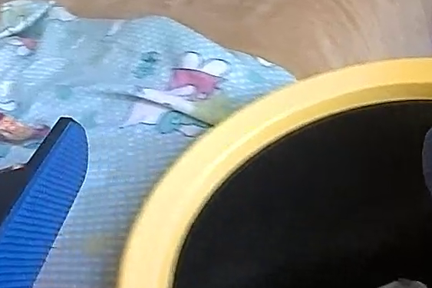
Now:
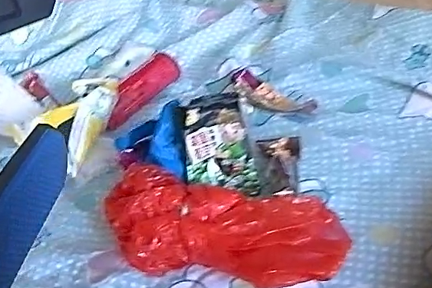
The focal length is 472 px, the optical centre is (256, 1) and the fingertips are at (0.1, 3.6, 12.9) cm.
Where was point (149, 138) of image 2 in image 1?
out of view
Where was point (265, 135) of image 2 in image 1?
[4, 165]
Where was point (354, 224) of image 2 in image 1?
[69, 238]
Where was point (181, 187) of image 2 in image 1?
out of view
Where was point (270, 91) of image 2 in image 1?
[13, 123]
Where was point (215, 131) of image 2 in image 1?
out of view
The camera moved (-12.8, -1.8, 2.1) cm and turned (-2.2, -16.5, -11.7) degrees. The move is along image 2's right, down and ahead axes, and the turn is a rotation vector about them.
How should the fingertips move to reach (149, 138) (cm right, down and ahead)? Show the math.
Match in image 1: out of view, so can't triangulate
Depth: about 29.5 cm
Right of the camera: about -7.0 cm
Down from the camera: about 9.0 cm
From the fingertips = (right, down, depth) - fingertips = (-7.0, 9.0, 29.5) - (0.1, 3.6, 12.9) = (-7.1, 5.4, 16.6) cm
Between the fingers? no
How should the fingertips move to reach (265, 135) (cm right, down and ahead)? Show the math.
Match in image 1: (4, 165)
Lens distortion: too large to triangulate
Depth: about 35.3 cm
Right of the camera: about 0.8 cm
Down from the camera: about 10.3 cm
From the fingertips = (right, down, depth) - fingertips = (0.8, 10.3, 35.3) - (0.1, 3.6, 12.9) = (0.7, 6.7, 22.4) cm
Between the fingers? no
